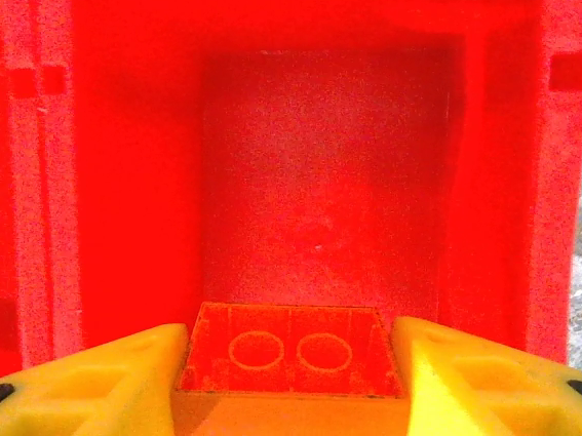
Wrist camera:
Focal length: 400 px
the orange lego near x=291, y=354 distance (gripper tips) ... 0.3 cm
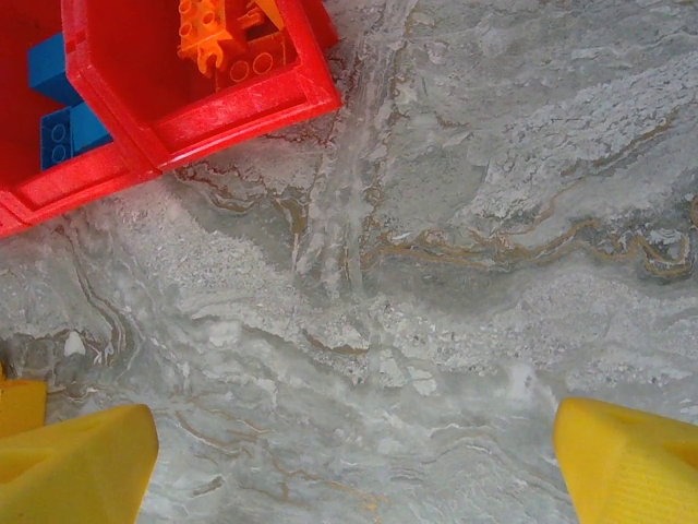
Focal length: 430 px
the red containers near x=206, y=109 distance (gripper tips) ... 19.8 cm
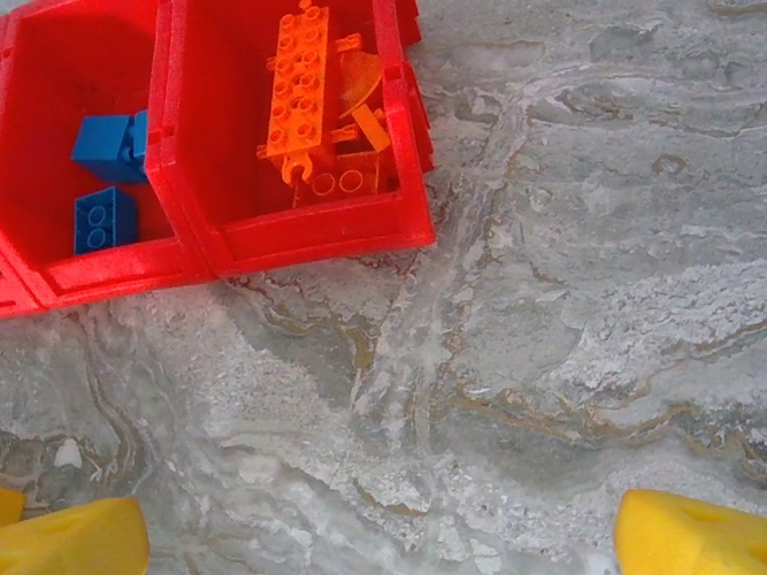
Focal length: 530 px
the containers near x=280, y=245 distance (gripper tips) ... 19.6 cm
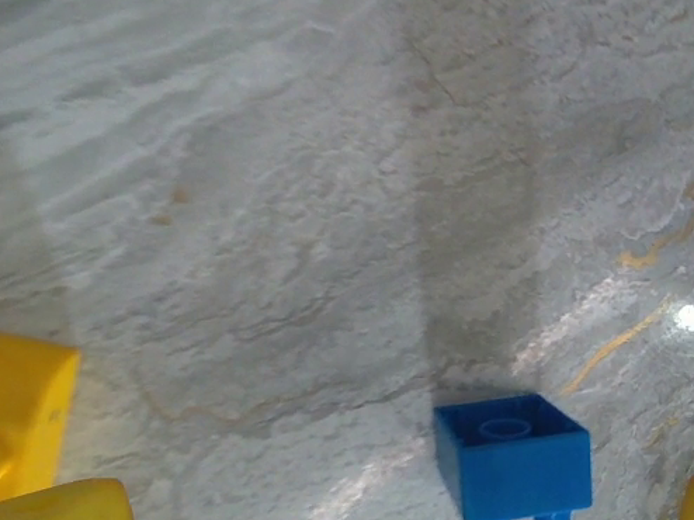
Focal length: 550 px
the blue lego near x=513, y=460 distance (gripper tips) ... 4.1 cm
